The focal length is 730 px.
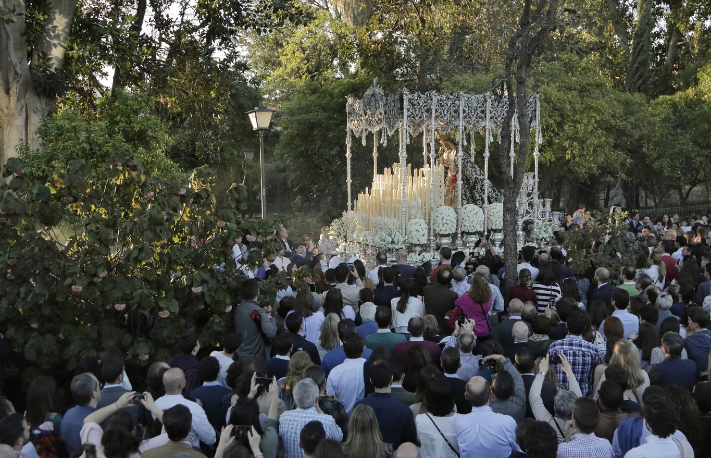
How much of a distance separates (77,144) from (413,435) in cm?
860

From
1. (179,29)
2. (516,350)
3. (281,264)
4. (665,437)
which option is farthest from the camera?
(179,29)

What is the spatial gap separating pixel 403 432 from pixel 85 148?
8432mm

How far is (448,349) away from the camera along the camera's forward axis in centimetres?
542

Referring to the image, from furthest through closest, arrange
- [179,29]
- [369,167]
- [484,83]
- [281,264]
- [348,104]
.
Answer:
[369,167]
[484,83]
[348,104]
[179,29]
[281,264]

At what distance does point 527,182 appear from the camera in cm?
1741

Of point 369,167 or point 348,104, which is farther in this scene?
point 369,167

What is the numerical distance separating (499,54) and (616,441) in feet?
33.4

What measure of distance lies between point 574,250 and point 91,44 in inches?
363

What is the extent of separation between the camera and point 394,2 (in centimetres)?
1886

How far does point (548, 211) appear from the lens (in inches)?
683

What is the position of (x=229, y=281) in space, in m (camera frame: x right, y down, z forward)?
(-1.32, 0.55, 7.72)

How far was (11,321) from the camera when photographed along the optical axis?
281 inches

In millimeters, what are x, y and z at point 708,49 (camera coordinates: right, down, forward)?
(15319, -7784, 31854)

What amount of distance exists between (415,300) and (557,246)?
4.65 meters

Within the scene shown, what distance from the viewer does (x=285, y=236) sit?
13.4m

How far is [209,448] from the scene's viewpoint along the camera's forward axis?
5129 millimetres

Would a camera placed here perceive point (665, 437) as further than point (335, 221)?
No

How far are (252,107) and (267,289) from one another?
69.4ft

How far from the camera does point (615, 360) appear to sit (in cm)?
552

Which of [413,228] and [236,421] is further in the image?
[413,228]

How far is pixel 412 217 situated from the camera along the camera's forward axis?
1605cm

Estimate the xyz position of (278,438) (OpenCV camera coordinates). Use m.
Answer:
(-0.50, 1.37, 4.78)
